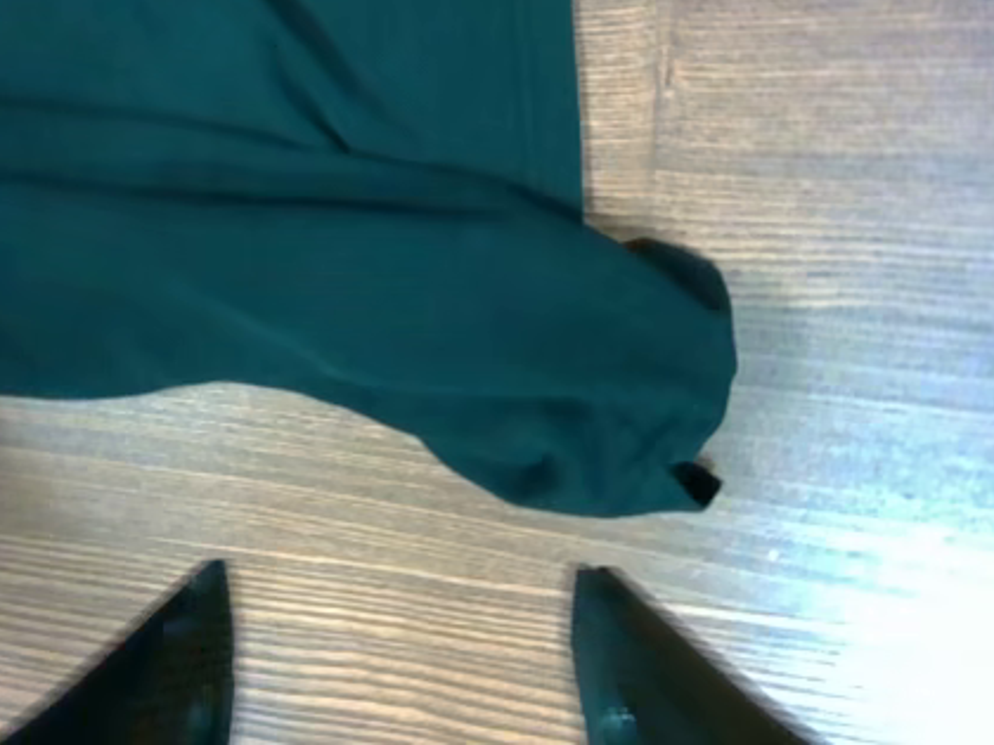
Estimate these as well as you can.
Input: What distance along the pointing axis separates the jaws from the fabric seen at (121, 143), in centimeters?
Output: 22.4 cm.
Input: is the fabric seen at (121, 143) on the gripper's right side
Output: No.
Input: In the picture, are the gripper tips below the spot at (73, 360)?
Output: Yes.
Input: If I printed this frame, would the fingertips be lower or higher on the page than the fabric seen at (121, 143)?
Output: Lower.
